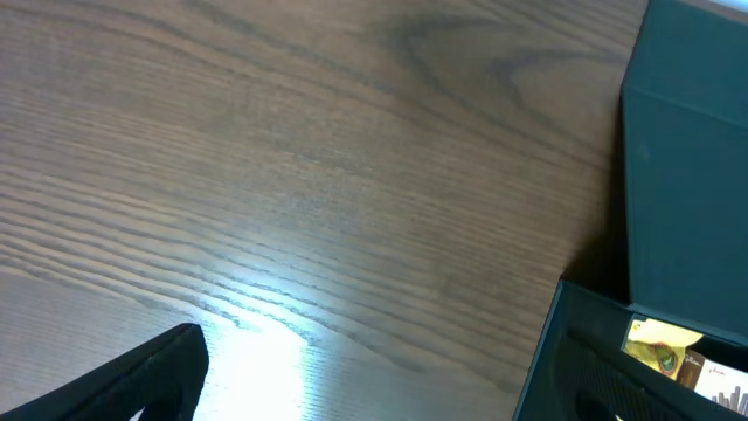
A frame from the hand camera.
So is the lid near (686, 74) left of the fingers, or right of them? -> Right.
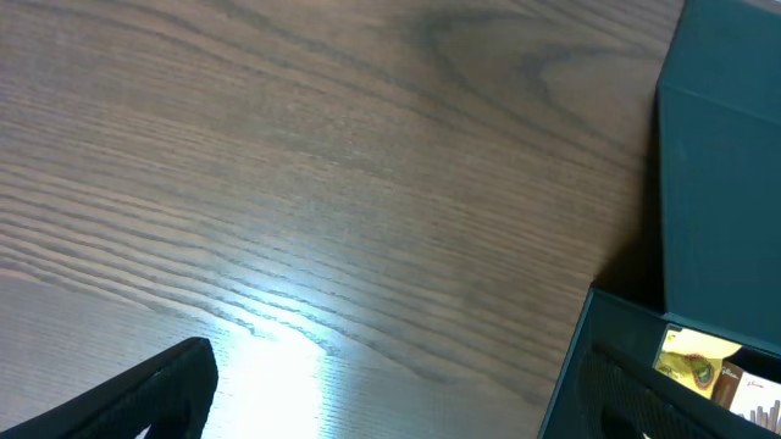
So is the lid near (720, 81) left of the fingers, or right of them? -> Right.
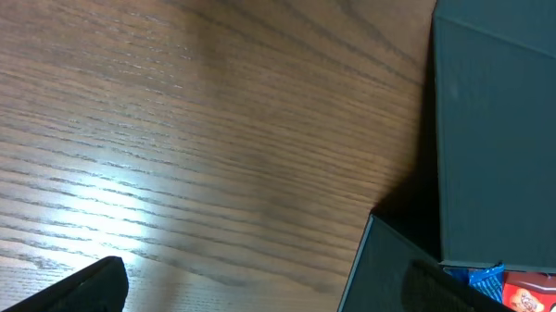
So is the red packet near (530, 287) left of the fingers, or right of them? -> Right.
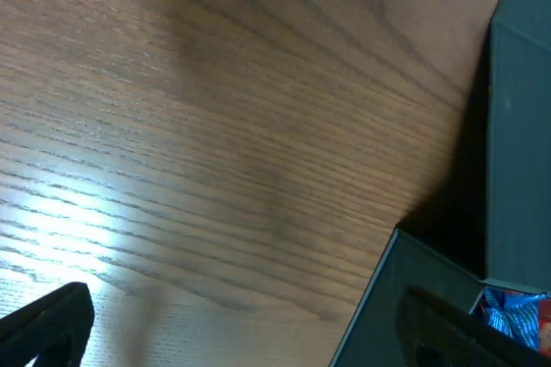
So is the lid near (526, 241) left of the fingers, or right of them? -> Right.
